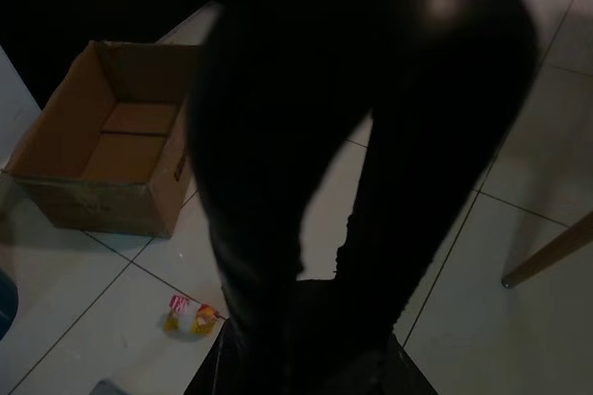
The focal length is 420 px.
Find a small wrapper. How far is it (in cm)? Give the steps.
Location: (194, 317)
Edges: (169, 312), (215, 323)
Apparent span = sqrt((215 - 169)**2 + (323 - 312)**2) = 47 px
True span ~ 8.7 cm
Depth = focal length * true span / apparent span = 420 * 8.7 / 47 = 77.7 cm
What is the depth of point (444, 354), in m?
0.776
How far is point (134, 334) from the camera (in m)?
0.818
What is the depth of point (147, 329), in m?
0.822
